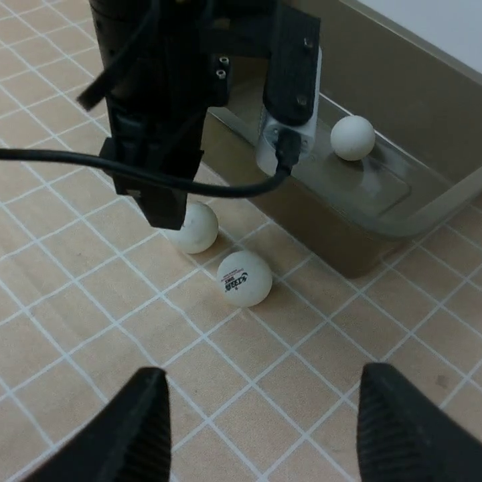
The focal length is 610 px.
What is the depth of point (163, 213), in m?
0.381
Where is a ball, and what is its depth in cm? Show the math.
Pixel: (244, 276)
Edge pixels: (232, 254), (257, 303)
Size in the image = sqrt((257 - 232)^2 + (303 - 254)^2) = 55 px
Physical size ≈ 3.9 cm
Distance from the camera = focal length * physical size / size in the image = 610 * 3.9 / 55 = 43.3 cm
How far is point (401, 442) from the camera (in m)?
0.090
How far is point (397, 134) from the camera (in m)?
0.579
